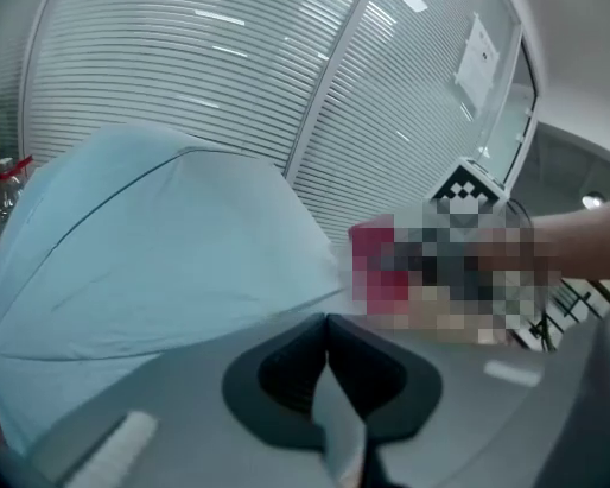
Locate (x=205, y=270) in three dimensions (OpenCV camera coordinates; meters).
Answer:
(-0.100, 0.028, 0.171)

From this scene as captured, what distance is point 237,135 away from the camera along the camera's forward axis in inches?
19.01

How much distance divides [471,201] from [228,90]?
24.23 inches

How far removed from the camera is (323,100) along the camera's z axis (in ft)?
1.496

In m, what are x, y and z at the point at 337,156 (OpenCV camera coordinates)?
(0.119, -0.327, 0.609)

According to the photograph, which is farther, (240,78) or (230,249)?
(240,78)

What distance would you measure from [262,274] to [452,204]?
21.4 centimetres

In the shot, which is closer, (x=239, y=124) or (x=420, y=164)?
(x=239, y=124)

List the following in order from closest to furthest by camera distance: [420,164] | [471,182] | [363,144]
[471,182] < [363,144] < [420,164]

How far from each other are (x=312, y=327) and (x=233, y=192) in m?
0.216

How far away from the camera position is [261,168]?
33.5cm

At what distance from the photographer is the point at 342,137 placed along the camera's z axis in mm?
567

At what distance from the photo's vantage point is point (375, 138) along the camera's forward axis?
0.600m

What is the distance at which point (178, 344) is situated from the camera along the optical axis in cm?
12.3

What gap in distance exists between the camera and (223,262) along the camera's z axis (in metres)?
0.184

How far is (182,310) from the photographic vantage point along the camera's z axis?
0.141m

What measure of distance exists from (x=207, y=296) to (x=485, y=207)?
0.272 meters

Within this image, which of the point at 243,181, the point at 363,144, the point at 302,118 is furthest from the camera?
the point at 363,144

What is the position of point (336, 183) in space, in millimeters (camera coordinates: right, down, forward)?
(125, -242, 680)

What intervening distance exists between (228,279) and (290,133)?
0.524 metres

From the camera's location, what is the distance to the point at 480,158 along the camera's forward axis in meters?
0.838

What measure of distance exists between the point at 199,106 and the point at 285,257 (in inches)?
20.61

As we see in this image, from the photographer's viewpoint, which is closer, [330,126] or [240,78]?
[240,78]
